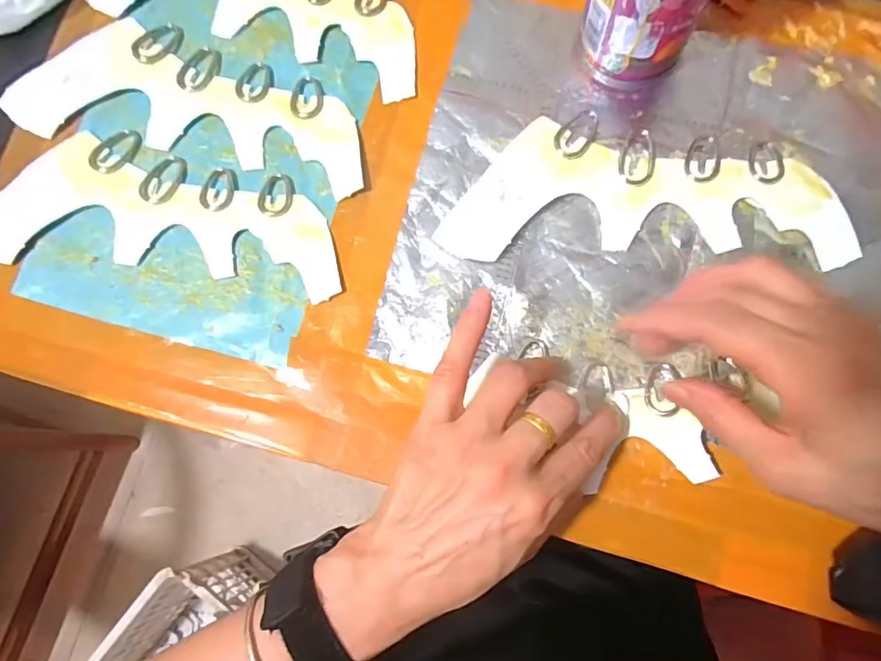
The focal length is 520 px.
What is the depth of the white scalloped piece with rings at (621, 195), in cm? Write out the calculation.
Edge pixels: (434, 233), (860, 244)
Physical span ≈ 24.5 cm
Span in pixels = √((860 − 434)² + (244 − 233)²) = 426 px
Depth = focal length × physical span ÷ span in pixels = 520 × 24.5 ÷ 426 = 29.9 cm
